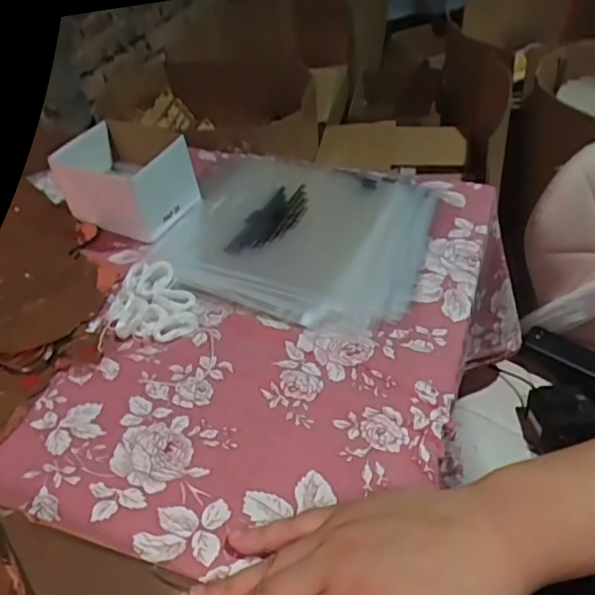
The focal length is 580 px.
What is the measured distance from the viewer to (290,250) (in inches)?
22.22

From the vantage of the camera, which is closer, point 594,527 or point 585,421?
point 594,527

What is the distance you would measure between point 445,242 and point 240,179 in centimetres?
25.5

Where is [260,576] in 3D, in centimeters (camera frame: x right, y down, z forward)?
(-2.1, 16.0, 33.4)

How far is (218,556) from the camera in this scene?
36.6cm

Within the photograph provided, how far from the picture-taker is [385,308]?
0.513 meters

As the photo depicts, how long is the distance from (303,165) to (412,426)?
344 millimetres

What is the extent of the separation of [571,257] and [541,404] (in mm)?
221

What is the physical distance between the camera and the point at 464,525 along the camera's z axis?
31.5cm

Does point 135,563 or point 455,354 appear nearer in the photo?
point 135,563

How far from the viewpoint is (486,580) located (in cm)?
30.3

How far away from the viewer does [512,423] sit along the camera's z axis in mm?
804

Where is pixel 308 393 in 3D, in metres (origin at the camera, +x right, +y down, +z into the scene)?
(0.008, 0.074, 0.450)

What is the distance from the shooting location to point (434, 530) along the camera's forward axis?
1.044 feet

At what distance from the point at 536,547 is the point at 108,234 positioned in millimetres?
493

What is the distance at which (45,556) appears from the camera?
0.358m

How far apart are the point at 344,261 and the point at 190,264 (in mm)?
146

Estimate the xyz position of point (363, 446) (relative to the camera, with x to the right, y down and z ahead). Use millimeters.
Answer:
(47, 106, 415)

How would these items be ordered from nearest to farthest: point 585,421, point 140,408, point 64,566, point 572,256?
point 64,566
point 140,408
point 585,421
point 572,256

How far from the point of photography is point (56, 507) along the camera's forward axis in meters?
0.401

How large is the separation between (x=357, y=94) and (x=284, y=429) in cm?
171.3

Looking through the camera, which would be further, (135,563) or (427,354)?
(427,354)

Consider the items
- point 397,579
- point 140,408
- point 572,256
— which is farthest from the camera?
point 572,256
